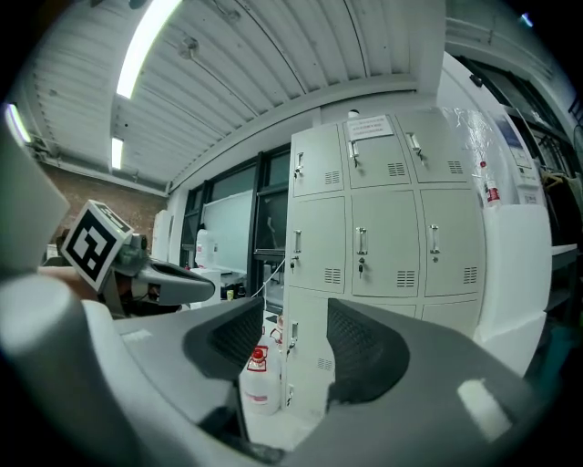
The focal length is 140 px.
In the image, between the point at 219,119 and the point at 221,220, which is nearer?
the point at 219,119

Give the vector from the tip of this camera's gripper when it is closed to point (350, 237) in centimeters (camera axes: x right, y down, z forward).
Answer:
(23.8, -2.7, 43.3)

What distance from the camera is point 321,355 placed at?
506mm

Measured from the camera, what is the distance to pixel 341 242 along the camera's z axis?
55.5 cm

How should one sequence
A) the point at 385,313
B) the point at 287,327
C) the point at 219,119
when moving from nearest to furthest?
the point at 385,313 → the point at 287,327 → the point at 219,119

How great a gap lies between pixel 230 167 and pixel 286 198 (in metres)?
1.478

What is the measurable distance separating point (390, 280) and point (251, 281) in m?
1.550

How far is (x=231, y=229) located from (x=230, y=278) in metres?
0.835

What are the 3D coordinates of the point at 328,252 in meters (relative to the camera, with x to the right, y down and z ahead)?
(0.148, 0.090, 0.575)

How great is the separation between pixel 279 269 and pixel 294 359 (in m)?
1.236

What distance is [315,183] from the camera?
0.649 m

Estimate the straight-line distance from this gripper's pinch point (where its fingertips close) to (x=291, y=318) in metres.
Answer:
0.624

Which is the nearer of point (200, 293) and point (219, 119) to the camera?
point (200, 293)

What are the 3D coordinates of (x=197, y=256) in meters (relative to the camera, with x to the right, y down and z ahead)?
(-1.148, 0.303, 1.424)

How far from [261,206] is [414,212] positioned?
1.670 meters

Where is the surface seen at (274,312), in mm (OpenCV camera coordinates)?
(-225, 950, 1466)

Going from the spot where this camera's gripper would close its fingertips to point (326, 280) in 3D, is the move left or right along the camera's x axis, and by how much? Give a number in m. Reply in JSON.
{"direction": "right", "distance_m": 0.146}

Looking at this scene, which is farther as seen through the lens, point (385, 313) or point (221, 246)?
point (221, 246)

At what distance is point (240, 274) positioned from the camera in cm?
202.0

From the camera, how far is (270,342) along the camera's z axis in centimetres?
79.9

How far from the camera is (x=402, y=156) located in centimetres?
46.5

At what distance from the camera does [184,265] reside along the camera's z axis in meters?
2.884

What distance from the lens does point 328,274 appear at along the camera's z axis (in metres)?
0.560

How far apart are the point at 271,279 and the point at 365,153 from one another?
1739mm

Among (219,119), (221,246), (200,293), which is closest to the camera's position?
(200,293)

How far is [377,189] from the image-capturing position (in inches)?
20.03

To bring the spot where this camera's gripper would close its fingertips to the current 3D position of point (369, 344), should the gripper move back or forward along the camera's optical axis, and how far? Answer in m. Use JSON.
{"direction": "back", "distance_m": 0.048}
